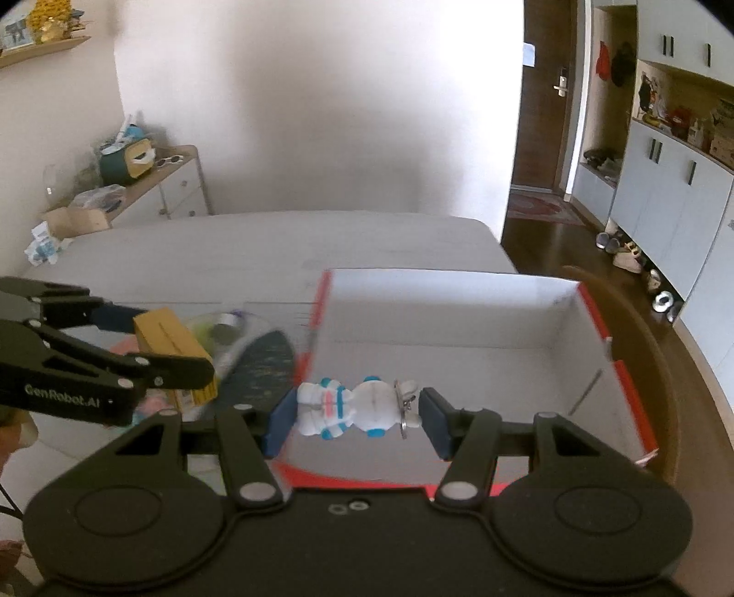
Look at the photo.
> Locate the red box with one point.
(450,313)
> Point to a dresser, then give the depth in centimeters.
(169,183), 97.0cm
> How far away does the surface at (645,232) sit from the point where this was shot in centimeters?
146.2
